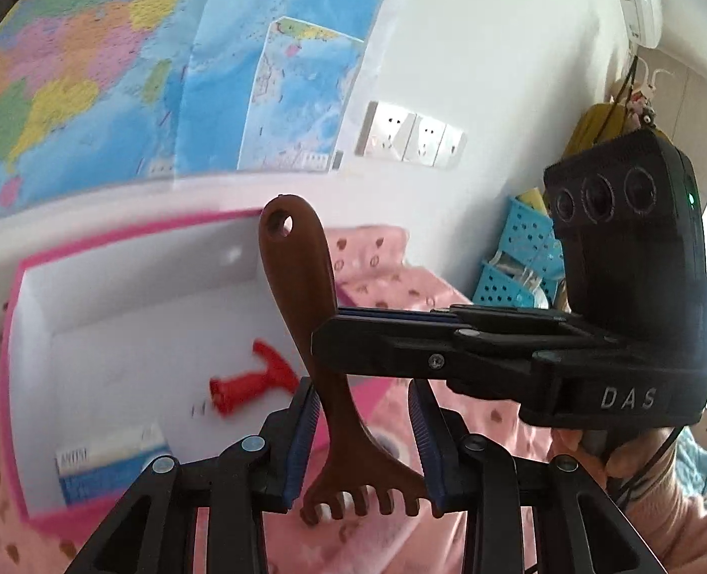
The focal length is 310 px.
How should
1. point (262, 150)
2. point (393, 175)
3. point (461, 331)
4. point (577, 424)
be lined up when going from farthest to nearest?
point (393, 175) → point (262, 150) → point (461, 331) → point (577, 424)

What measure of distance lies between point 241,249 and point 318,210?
0.13 meters

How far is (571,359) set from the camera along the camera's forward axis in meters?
0.06

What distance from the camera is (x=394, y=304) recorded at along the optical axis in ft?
1.49

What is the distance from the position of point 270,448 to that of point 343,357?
0.117ft

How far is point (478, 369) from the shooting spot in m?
0.08

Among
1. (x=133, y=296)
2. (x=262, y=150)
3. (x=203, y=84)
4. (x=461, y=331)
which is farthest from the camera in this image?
(x=262, y=150)

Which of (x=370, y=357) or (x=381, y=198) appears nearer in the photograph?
(x=370, y=357)

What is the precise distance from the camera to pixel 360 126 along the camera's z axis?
1.262 ft

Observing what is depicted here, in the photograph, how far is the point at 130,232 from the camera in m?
0.25

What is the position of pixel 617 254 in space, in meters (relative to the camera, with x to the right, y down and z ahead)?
(0.108, -0.015, 0.092)

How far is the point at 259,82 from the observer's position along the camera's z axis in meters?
0.27

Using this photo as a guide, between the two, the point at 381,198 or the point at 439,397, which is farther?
the point at 381,198

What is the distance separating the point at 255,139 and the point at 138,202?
14.8 centimetres

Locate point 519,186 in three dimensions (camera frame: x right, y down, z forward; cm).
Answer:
(49.2, -30.9, 79.6)

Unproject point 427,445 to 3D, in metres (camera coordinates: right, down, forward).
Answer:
(0.022, 0.048, 0.083)

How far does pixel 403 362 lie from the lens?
0.09 metres

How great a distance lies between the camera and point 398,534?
17.3 centimetres

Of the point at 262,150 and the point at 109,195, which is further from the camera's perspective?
the point at 262,150

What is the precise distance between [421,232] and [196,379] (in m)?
0.51

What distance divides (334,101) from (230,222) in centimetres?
19.6

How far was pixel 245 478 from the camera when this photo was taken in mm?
63

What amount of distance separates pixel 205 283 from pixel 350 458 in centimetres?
30.1
